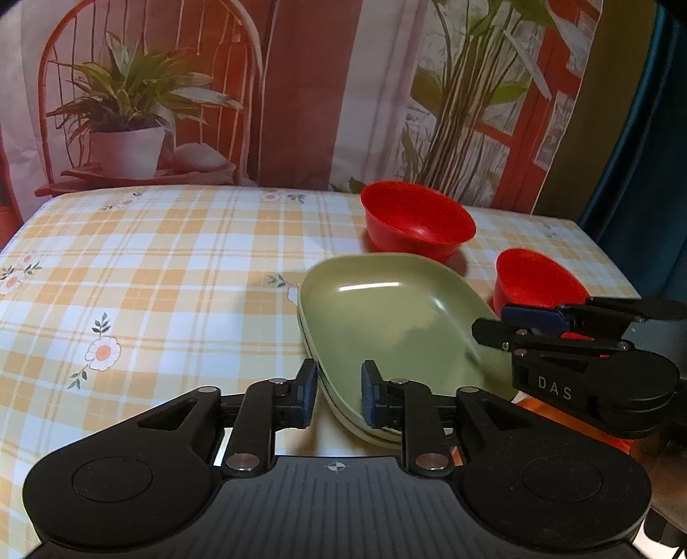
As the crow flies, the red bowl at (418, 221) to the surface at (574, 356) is 0.257 meters.
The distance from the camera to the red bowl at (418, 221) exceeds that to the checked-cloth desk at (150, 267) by 0.087 meters.
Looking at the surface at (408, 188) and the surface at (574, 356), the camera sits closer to the surface at (574, 356).
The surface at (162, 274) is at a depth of 0.260 meters.
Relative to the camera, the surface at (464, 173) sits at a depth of 0.488 meters.
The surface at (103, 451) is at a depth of 0.051 meters.
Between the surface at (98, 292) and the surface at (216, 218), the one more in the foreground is the surface at (98, 292).
